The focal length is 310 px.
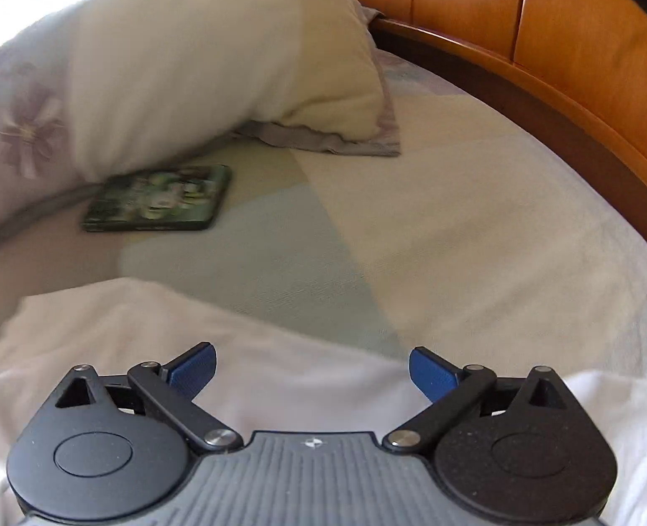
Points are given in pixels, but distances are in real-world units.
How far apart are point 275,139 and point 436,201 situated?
0.165m

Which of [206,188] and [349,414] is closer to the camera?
[349,414]

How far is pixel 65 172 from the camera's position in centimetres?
24.1

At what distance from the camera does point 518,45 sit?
0.290 meters

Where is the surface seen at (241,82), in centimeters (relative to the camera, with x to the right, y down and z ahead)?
(-7.2, -16.3, 24.0)

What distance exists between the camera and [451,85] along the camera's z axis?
0.397 m

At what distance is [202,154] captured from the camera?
29.3 cm

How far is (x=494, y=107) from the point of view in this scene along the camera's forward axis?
0.375 m

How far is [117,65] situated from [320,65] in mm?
195

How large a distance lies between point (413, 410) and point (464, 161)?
23.3cm

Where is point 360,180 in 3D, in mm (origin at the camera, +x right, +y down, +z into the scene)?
(31, -69, 255)

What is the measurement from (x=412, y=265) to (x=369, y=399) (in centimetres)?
9.3

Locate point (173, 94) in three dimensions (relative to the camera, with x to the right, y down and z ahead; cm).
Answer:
(-13.4, -15.5, 23.1)

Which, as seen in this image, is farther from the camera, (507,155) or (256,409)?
(507,155)

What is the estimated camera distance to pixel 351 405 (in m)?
0.147

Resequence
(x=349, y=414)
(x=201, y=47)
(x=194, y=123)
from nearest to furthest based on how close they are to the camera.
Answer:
(x=349, y=414), (x=201, y=47), (x=194, y=123)

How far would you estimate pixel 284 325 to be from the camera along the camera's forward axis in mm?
180

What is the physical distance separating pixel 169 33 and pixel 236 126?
0.124 m

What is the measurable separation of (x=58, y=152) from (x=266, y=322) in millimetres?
289

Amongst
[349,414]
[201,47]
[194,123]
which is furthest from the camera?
[194,123]

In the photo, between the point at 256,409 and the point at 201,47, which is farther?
the point at 201,47

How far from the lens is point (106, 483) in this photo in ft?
0.115

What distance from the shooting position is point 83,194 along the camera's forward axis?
0.906ft
